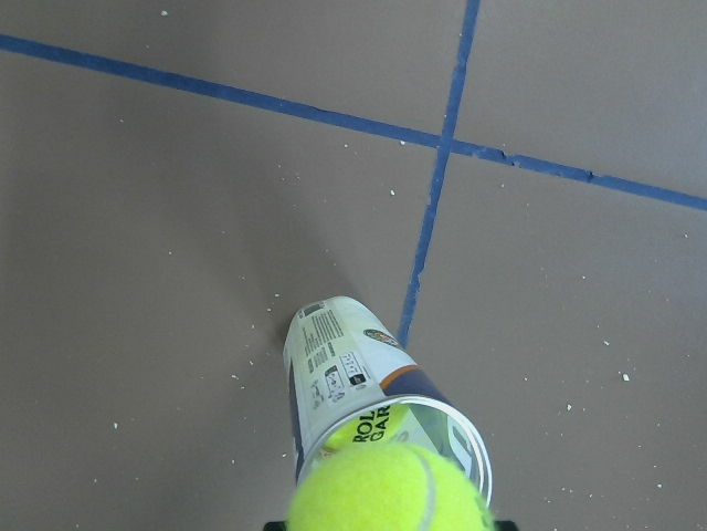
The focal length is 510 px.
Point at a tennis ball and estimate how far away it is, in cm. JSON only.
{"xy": [393, 486], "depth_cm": 15.0}
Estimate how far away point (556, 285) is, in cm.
42.1
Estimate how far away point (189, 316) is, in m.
0.378
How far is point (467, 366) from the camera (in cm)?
42.0
